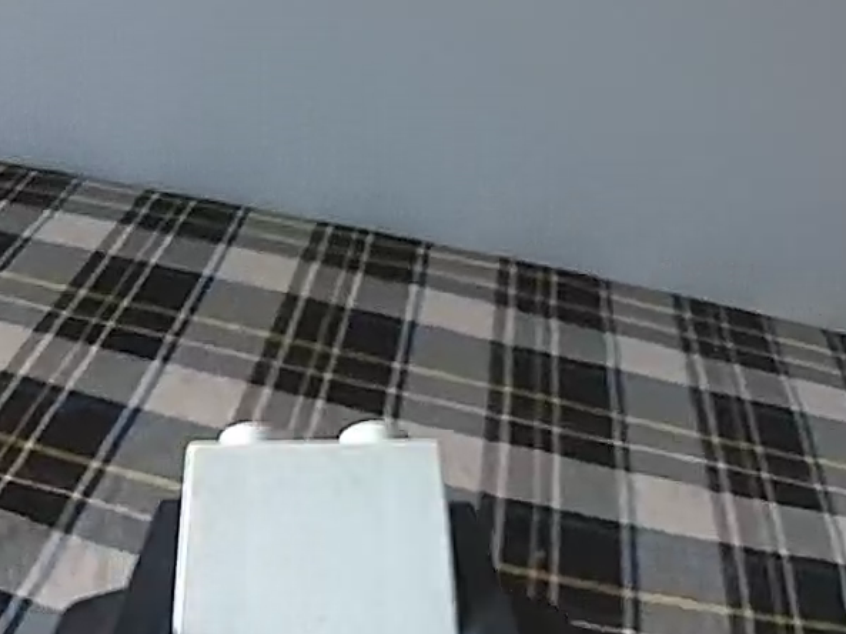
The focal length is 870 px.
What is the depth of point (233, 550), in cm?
10.8
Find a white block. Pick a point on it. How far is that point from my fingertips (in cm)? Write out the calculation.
Where the fingertips would meet: pixel (309, 535), depth: about 13.1 cm
White block: pixel (311, 573), depth: about 10.6 cm
Ahead = object depth - fingertip depth = 10.6 - 13.1 = -2.5 cm
Right of the fingertips: about 0.0 cm
Down from the fingertips: about -0.1 cm
Total distance = sqrt(ahead^2 + right^2 + down^2) = sqrt((-2.5)^2 + 0.0^2 + (-0.1)^2) = 2.5 cm
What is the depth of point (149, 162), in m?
0.44
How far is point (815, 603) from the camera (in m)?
0.28
